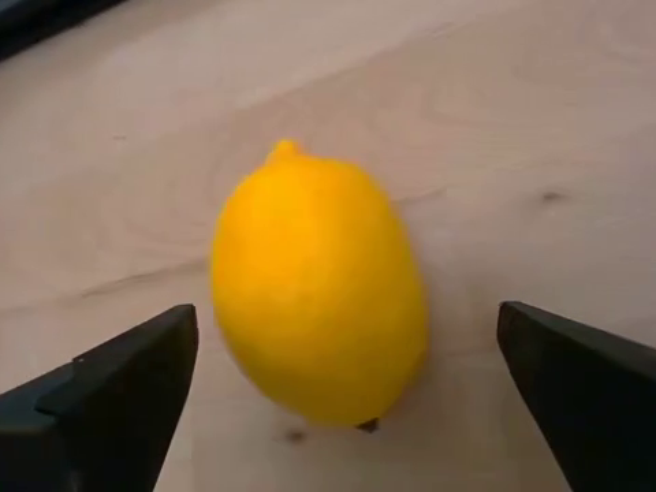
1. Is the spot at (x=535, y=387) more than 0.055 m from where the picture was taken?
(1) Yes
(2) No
(1) Yes
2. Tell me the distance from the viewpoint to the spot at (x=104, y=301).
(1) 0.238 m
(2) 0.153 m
(2) 0.153 m
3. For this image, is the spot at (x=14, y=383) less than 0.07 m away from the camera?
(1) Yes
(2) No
(2) No
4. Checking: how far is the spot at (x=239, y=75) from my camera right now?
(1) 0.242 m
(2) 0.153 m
(2) 0.153 m
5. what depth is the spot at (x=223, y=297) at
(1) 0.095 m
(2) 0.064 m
(1) 0.095 m
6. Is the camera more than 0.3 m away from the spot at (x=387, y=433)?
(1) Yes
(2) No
(2) No
